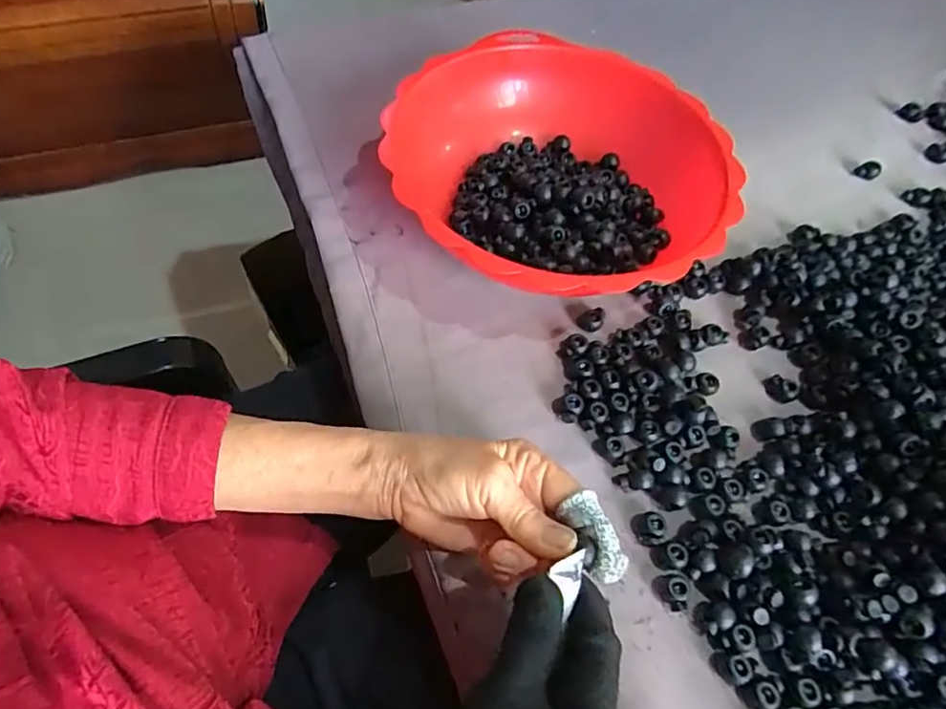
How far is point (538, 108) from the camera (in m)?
0.399
